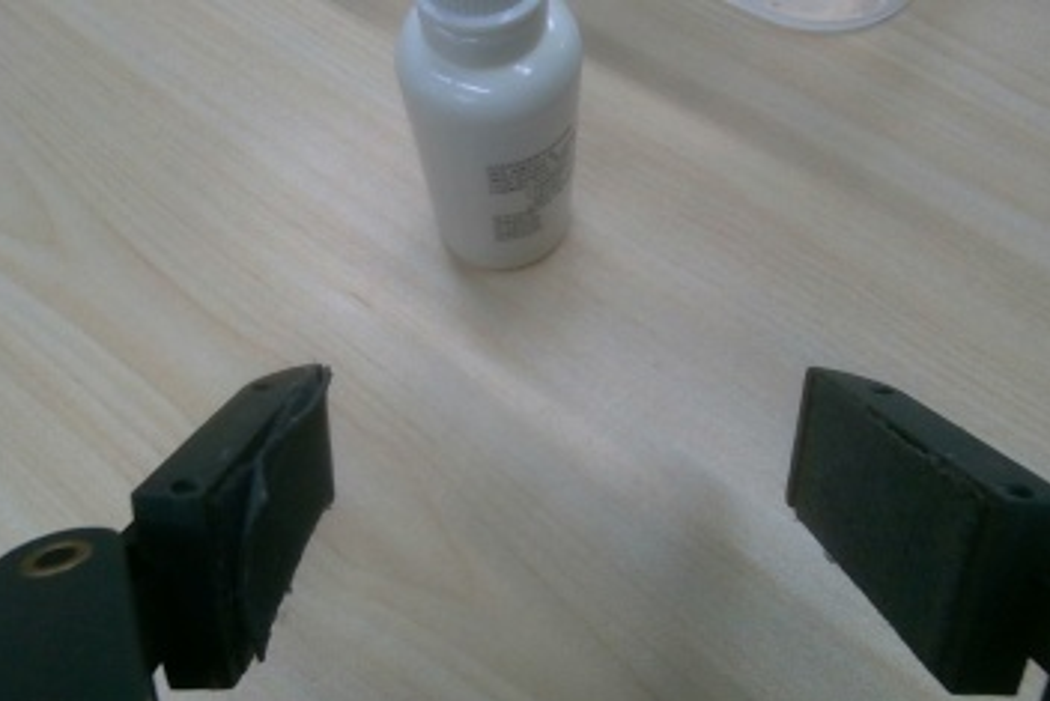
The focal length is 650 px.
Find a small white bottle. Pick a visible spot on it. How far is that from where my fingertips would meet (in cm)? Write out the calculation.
Where the fingertips would meet: pixel (551, 395), depth ~ 11.2 cm
Small white bottle: pixel (490, 52), depth ~ 9.4 cm
Forward = object depth - fingertip depth = 9.4 - 11.2 = -1.8 cm
Right of the fingertips ~ -1.0 cm
Down from the fingertips ~ -5.1 cm
Distance = sqrt(forward**2 + right**2 + down**2) = sqrt((-1.8)**2 + (-1.0)**2 + (-5.1)**2) = 5.5 cm
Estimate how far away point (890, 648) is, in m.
0.115
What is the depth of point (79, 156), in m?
0.165
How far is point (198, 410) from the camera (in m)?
0.139
